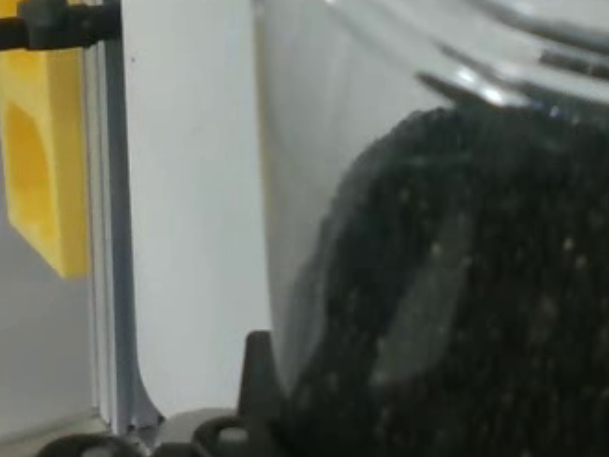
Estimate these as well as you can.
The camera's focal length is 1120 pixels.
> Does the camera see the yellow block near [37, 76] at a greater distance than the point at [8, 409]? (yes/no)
no
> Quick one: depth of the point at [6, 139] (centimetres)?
about 99.1 centimetres
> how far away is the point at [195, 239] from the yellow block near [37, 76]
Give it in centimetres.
about 30.9 centimetres
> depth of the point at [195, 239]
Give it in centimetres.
about 65.9 centimetres
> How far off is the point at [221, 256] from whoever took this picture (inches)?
about 25.0 inches
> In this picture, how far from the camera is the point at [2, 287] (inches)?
about 51.3 inches
